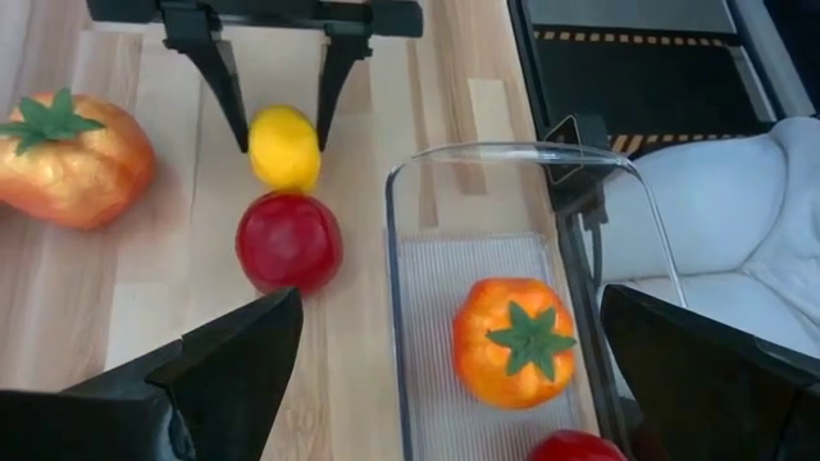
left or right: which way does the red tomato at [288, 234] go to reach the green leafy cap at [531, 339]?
right
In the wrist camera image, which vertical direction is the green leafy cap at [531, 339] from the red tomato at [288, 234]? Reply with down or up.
down
